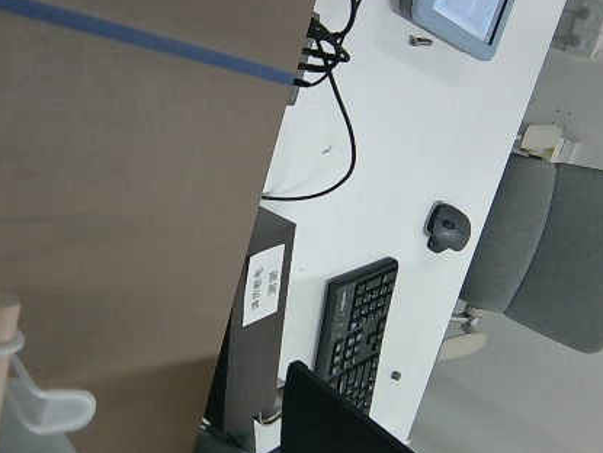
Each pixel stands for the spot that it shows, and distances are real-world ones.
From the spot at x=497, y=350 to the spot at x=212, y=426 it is 75 inches.
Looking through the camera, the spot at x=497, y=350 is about 98 inches away.
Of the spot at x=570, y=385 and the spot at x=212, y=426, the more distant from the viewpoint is the spot at x=570, y=385.
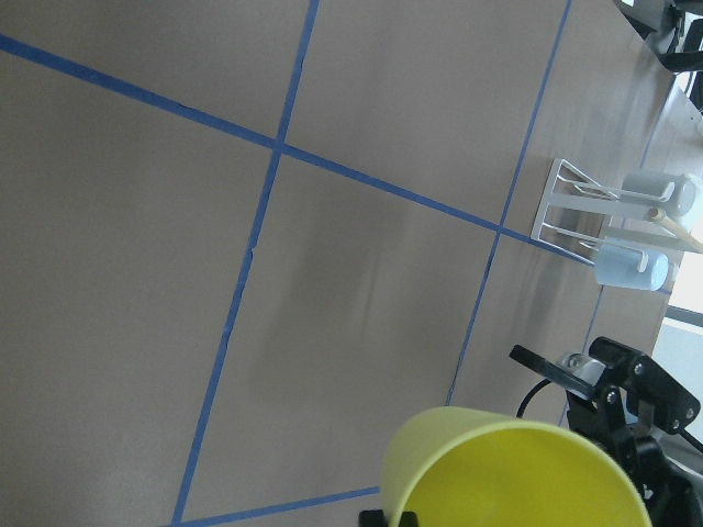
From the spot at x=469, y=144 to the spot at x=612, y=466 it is 21 inches.
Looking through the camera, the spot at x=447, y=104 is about 24 inches away.
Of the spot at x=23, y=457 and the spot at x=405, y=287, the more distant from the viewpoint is the spot at x=405, y=287.
